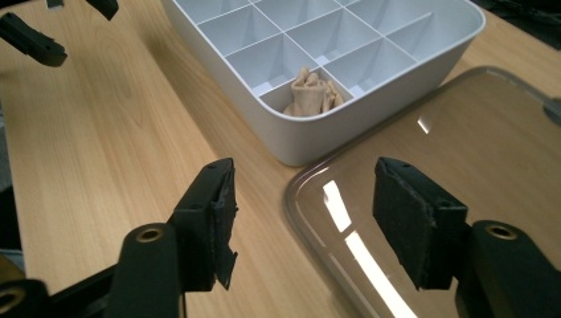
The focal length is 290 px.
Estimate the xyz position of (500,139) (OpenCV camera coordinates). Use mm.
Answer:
(221, -19, 285)

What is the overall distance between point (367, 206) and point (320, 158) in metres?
0.060

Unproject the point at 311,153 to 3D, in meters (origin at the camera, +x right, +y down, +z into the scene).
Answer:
(0.028, -0.005, 0.254)

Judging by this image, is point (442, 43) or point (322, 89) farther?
point (442, 43)

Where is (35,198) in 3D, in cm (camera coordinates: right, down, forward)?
(-22.5, 3.6, 26.3)

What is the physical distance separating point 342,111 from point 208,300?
174 millimetres

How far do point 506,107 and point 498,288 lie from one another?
0.333m

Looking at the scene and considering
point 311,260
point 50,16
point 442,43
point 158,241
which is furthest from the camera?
point 50,16

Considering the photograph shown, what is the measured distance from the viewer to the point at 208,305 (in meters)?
0.214

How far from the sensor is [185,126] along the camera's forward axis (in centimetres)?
30.3

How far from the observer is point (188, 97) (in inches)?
12.78

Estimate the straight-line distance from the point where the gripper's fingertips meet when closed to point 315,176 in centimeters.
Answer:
15.8

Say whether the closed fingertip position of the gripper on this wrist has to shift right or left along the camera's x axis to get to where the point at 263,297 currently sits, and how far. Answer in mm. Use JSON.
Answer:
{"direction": "left", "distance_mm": 21}

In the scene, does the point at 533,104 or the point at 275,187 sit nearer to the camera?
the point at 275,187

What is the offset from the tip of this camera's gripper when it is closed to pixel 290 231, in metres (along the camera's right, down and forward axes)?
(0.000, 0.055, 0.131)

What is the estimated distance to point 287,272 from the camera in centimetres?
22.6

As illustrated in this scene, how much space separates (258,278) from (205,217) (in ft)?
0.574

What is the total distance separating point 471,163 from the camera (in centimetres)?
27.3

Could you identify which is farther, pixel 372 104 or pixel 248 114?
pixel 248 114

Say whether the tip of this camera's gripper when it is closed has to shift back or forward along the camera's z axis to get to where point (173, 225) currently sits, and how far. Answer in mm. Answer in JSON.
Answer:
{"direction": "back", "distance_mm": 44}

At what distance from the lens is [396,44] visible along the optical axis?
0.310 metres

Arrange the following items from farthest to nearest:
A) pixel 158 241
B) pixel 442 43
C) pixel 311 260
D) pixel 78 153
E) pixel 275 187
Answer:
1. pixel 442 43
2. pixel 78 153
3. pixel 275 187
4. pixel 311 260
5. pixel 158 241

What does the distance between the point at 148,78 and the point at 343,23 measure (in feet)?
0.771

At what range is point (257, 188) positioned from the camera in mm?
264

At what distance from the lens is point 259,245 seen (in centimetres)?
23.7

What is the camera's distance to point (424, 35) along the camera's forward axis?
1.068ft

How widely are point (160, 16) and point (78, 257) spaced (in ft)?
1.090
